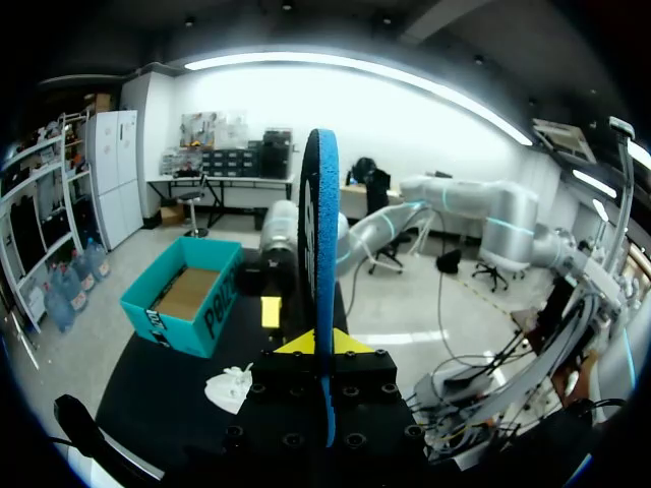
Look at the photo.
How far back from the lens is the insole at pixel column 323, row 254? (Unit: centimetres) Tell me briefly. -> 8 centimeters, roughly.
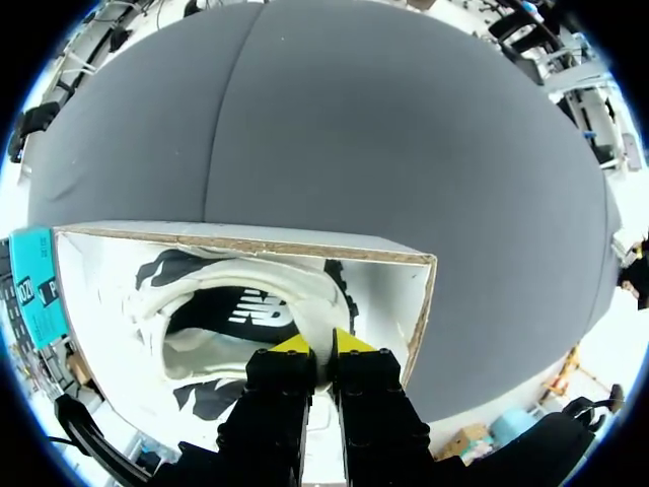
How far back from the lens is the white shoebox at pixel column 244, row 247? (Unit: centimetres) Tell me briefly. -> 10 centimeters, roughly.
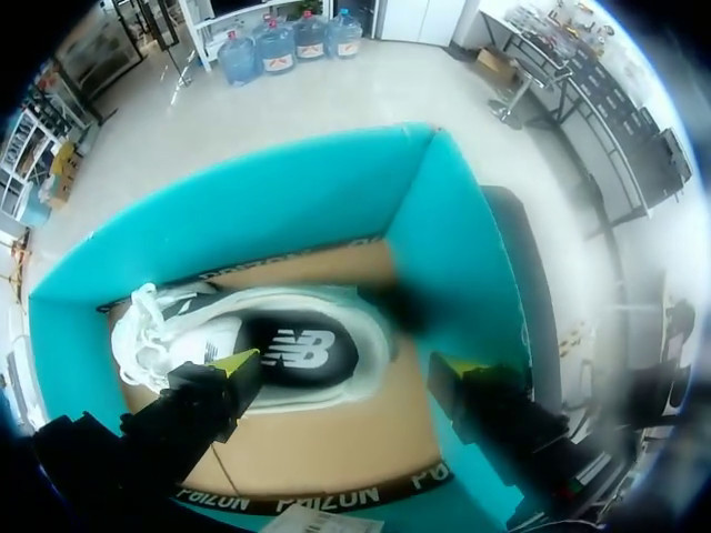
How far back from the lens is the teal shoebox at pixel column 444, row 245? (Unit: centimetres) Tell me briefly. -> 13 centimeters, roughly.
